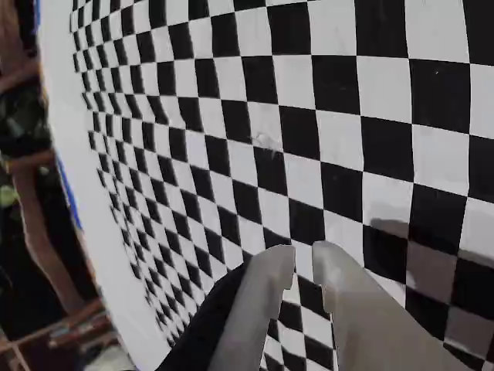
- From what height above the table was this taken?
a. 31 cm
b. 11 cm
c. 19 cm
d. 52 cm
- b. 11 cm
